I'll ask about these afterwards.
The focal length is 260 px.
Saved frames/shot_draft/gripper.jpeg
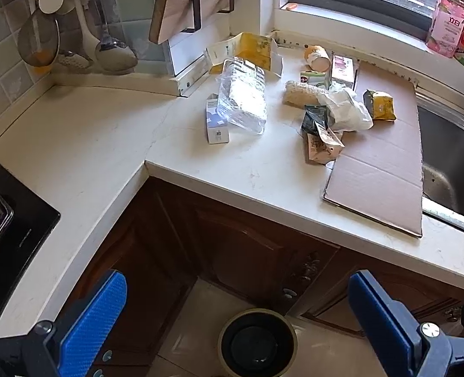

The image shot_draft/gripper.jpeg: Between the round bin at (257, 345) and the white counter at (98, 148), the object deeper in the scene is the round bin.
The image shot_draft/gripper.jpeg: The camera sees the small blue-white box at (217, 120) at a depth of 42.9 centimeters.
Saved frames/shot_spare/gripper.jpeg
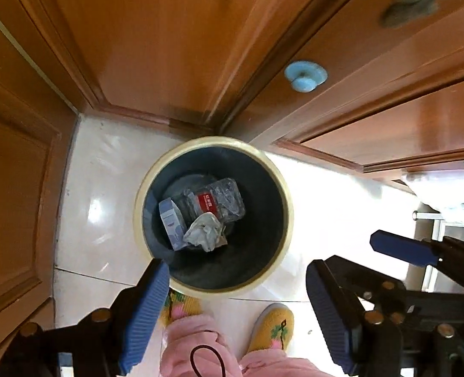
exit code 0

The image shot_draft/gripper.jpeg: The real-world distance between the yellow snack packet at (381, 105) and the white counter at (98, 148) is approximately 55.4 centimeters.
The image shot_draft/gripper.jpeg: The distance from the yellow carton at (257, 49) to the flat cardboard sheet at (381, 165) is 39.4 centimeters.
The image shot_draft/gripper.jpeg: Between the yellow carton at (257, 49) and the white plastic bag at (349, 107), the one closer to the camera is the white plastic bag.
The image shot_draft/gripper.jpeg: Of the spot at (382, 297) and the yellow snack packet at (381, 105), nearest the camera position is the spot at (382, 297).
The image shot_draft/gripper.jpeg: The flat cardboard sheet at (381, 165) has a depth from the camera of 39.6 centimeters.
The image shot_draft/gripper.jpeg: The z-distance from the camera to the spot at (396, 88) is 55.1 centimeters.
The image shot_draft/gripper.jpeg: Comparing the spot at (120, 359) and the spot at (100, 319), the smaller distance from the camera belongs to the spot at (100, 319).
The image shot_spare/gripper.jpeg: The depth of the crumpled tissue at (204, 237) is 55.2 centimeters.
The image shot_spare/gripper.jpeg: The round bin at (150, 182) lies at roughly 36.1 centimeters from the camera.
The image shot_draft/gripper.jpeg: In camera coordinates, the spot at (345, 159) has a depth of 40.5 centimeters.
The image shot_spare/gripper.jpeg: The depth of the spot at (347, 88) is 24.6 centimeters.
